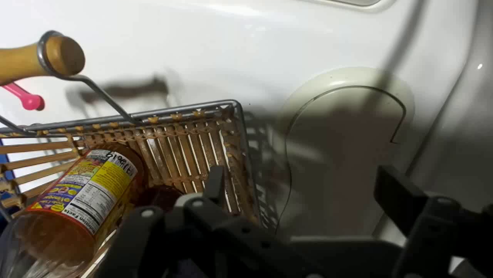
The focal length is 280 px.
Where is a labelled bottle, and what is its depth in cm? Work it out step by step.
Pixel: (54, 236)
Edge pixels: (45, 190), (98, 248)
Span in pixels = √((98 − 45)² + (248 − 190)²) = 79 px
True span ≈ 7.0 cm
Depth = focal length × true span / span in pixels = 280 × 7.0 / 79 = 24.8 cm
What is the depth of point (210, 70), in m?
0.295
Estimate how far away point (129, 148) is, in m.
0.334
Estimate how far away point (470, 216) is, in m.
0.113
